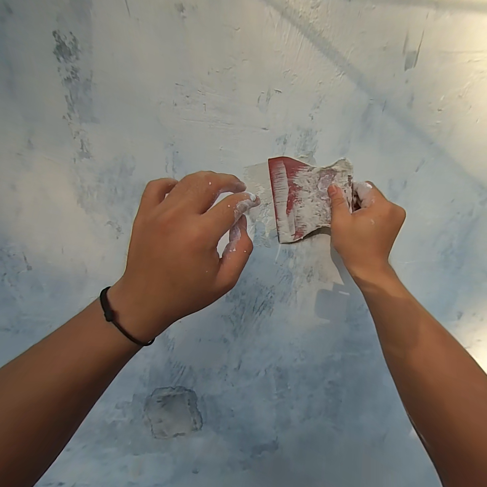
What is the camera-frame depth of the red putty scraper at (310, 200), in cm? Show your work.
Edge pixels: (286, 156), (286, 243)
Actual size across the line of sight ≈ 11.9 cm
Apparent size = 243 - 156 = 87 px
Focal length ≈ 220 px
Depth = focal length × actual size / apparent size = 220 × 11.9 / 87 = 30.1 cm
